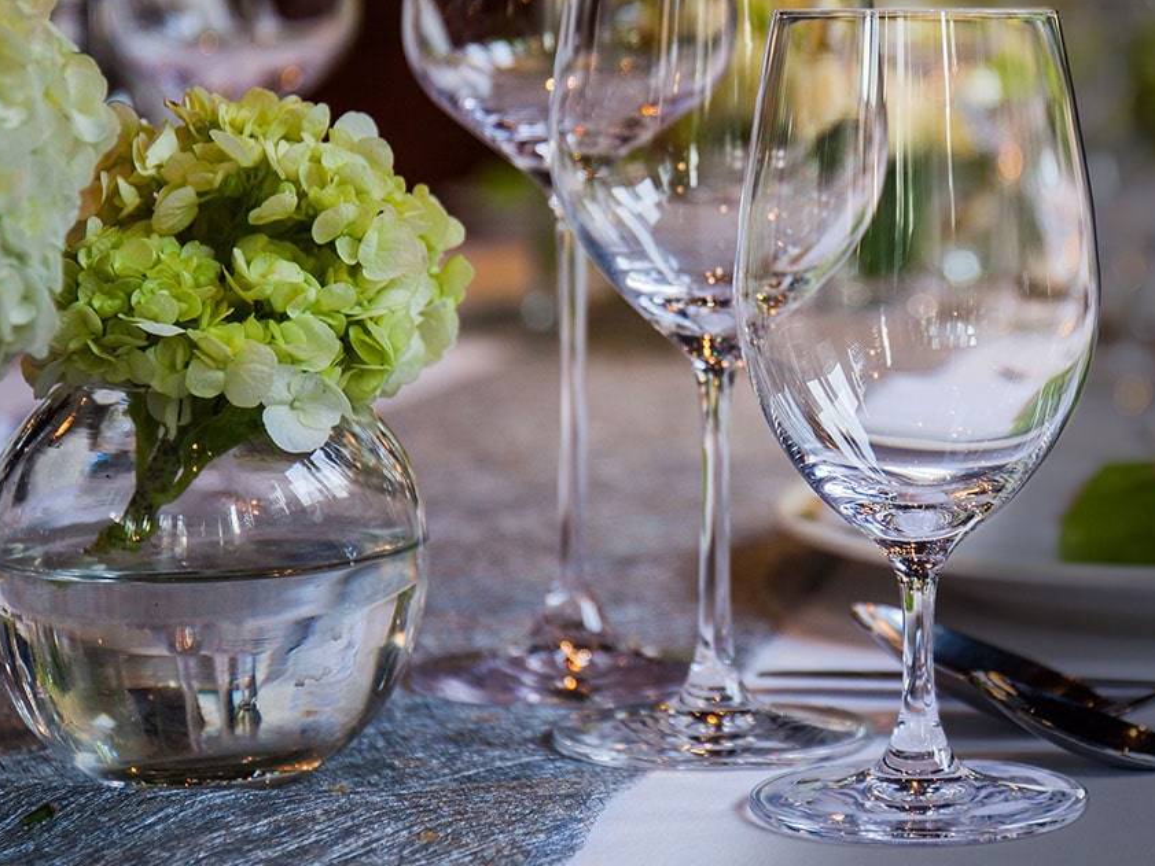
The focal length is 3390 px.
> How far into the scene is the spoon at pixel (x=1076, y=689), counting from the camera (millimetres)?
833 millimetres
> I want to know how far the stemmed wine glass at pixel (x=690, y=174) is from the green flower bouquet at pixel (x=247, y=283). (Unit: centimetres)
11.9 centimetres
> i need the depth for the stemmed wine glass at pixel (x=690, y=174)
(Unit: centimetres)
83.6 centimetres
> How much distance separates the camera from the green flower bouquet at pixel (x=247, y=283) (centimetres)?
76.9 centimetres
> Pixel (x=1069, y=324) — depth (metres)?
0.745 metres
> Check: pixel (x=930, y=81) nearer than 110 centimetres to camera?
Yep
